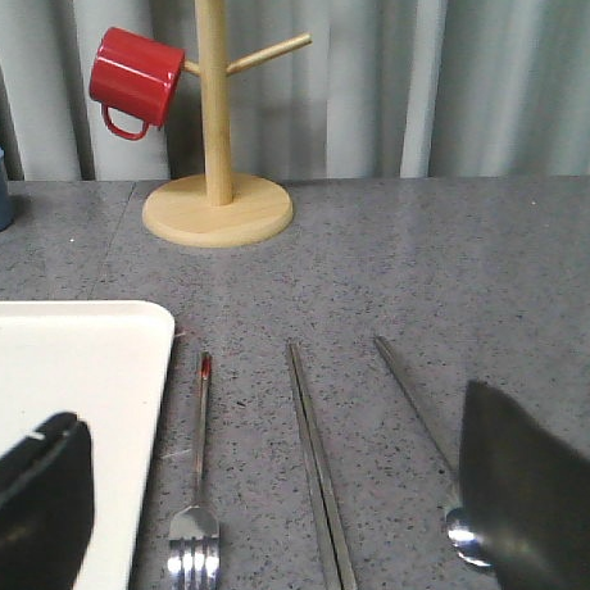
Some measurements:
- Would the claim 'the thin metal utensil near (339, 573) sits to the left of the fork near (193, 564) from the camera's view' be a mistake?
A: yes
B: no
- A
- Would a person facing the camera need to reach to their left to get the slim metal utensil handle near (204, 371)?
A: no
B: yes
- A
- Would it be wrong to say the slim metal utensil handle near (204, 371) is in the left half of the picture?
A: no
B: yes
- A
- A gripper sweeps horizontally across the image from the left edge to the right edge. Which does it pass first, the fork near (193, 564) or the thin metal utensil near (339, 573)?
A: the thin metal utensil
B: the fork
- B
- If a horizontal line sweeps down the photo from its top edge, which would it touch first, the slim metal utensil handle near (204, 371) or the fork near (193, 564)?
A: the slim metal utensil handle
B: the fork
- A
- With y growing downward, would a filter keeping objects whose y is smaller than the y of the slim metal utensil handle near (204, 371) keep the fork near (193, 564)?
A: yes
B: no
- B
